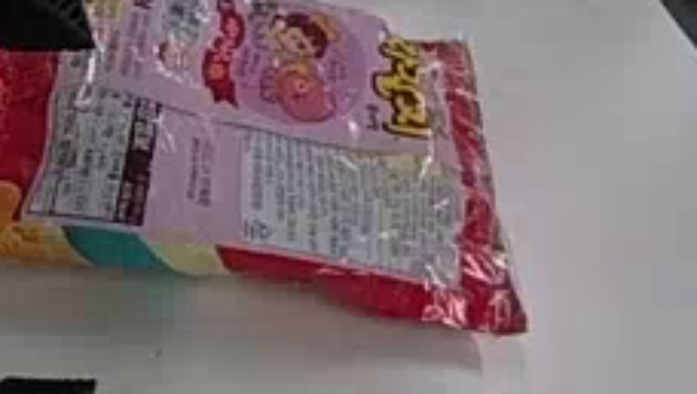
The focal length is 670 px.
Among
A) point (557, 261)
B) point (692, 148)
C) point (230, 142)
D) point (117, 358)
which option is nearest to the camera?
point (117, 358)

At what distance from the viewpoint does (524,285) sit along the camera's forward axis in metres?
0.34

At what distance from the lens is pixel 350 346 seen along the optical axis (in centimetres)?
27.5

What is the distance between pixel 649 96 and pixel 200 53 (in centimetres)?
39.3

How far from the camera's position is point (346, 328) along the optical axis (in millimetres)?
280

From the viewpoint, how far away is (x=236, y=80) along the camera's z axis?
0.959 ft

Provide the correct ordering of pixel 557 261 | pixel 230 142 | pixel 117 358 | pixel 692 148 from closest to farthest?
pixel 117 358, pixel 230 142, pixel 557 261, pixel 692 148

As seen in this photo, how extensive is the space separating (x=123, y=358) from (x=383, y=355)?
4.12 inches

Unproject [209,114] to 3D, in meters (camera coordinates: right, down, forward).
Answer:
(-0.058, -0.034, 0.276)

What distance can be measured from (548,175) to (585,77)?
147mm

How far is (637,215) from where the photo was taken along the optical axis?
41.7 centimetres

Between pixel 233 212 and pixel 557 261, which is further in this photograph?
pixel 557 261

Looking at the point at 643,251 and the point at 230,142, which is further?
the point at 643,251

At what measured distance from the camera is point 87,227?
0.23 m

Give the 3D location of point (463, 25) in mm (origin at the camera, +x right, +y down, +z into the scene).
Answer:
(86, -129, 508)

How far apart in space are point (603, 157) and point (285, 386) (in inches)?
11.56

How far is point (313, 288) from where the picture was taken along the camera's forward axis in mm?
288

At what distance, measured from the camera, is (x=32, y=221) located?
226 mm

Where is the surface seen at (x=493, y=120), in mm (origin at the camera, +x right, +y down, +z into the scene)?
(93, -49, 432)

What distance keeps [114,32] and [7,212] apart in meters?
0.09

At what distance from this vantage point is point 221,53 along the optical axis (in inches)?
11.65

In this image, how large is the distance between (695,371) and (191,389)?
256mm

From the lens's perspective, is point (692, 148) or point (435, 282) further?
point (692, 148)
